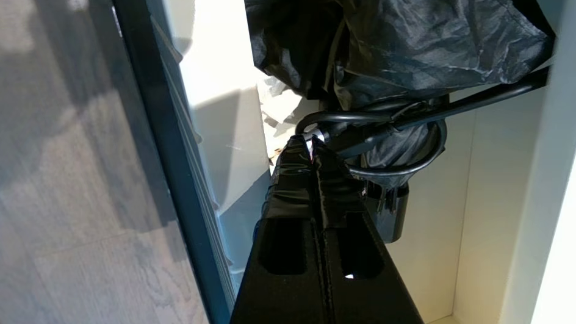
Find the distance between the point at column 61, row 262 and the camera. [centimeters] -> Depth: 56.2 centimeters.
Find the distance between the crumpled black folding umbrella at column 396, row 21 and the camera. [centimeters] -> Depth: 15.4 centimeters.
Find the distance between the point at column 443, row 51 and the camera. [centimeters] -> Depth: 15.8 centimeters.
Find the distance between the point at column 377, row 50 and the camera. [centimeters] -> Depth: 15.9 centimeters.
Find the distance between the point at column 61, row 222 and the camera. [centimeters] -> Depth: 54.9 centimeters.
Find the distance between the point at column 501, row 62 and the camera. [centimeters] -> Depth: 15.9 centimeters.
